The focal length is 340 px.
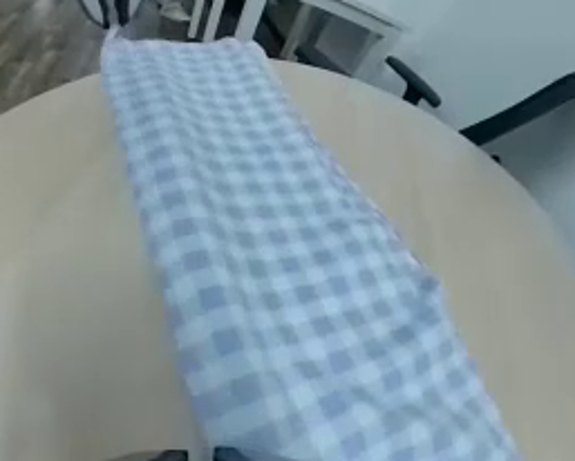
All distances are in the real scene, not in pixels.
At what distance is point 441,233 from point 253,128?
20.2cm

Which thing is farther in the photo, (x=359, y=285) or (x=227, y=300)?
(x=359, y=285)

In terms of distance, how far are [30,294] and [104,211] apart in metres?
0.07

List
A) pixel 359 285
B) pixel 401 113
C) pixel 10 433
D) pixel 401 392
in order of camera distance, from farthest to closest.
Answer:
pixel 401 113, pixel 359 285, pixel 401 392, pixel 10 433

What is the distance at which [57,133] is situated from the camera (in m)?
0.20

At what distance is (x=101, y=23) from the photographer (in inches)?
10.95

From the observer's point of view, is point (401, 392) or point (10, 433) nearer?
point (10, 433)

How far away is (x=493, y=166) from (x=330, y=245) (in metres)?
0.49

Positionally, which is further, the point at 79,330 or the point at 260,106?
the point at 260,106

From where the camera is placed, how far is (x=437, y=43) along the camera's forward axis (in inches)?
50.80

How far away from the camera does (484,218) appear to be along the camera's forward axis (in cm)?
40.9

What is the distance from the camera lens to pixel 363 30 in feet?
4.72

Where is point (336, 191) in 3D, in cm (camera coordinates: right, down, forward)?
(4.1, -3.2, 28.8)

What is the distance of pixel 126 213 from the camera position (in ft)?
0.61

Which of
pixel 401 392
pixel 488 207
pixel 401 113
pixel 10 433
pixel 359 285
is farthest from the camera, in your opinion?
pixel 401 113

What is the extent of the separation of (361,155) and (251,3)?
0.97 m

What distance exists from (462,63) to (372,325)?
1.35 m

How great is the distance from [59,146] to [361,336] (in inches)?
9.19

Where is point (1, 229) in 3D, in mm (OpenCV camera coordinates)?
(-152, -6, 142)

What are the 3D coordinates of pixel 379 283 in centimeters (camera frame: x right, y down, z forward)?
(6.5, 3.6, 24.0)

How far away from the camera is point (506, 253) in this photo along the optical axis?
38.4cm

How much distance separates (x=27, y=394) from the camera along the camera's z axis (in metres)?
0.10

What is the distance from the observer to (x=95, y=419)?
0.11 m
